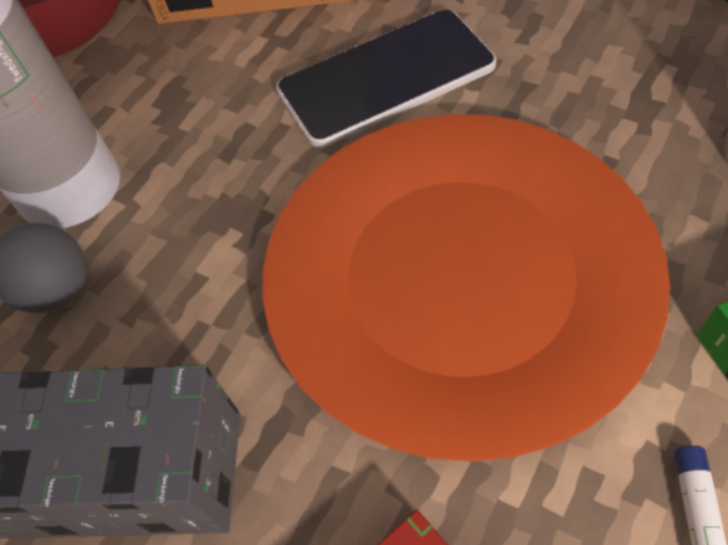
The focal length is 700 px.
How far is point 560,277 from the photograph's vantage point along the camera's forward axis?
1.439 feet

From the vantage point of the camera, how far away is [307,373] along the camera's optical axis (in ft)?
1.347

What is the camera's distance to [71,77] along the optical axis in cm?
58.2

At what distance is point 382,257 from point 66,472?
0.731ft

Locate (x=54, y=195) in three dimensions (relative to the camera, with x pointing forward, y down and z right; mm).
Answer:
(474, -51, -205)

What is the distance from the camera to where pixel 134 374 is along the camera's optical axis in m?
0.356

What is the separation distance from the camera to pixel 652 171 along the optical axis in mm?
479

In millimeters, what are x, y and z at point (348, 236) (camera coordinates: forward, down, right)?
(468, -24, -10)

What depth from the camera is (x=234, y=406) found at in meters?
0.402

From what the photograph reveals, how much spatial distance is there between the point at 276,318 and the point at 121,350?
0.102m

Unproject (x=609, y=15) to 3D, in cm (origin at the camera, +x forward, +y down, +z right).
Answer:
(56.3, -20.6, 19.7)

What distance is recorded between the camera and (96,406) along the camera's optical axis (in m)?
0.348

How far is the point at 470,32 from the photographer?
55.5 cm

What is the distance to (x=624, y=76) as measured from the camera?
0.527m
